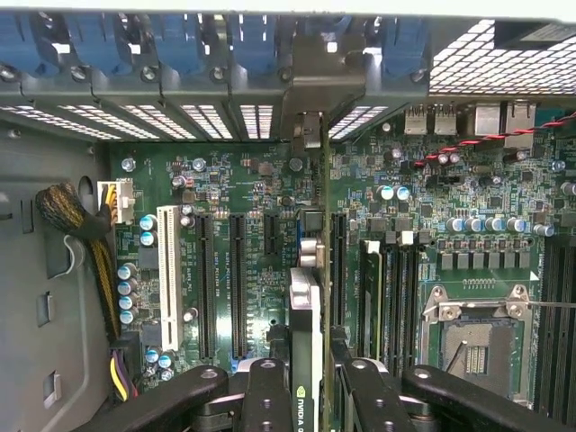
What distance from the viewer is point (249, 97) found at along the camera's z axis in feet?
0.36

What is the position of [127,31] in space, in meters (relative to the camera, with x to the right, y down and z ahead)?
(-0.044, -0.051, 0.096)

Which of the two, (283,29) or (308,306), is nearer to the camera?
(283,29)

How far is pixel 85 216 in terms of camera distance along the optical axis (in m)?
0.15

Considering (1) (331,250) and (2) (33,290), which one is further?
(1) (331,250)

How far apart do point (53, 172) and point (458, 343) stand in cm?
25.5

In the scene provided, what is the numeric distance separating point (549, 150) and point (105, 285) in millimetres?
289

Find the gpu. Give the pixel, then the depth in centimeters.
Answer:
[304, 306], 13.6 centimeters

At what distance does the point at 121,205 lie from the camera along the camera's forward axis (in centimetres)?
19.2

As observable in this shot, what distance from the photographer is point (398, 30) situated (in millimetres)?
92

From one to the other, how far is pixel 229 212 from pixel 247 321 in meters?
0.07

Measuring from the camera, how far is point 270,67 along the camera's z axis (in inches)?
4.04

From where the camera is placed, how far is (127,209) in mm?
201

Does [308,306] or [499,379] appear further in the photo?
[499,379]

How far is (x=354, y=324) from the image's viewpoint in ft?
0.74

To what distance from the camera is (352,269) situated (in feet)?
0.74

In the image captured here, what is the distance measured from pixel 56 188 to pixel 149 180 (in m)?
0.07

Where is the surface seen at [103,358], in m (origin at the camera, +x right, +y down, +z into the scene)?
(-0.111, 0.084, 0.212)

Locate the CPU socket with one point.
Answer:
(475, 337)
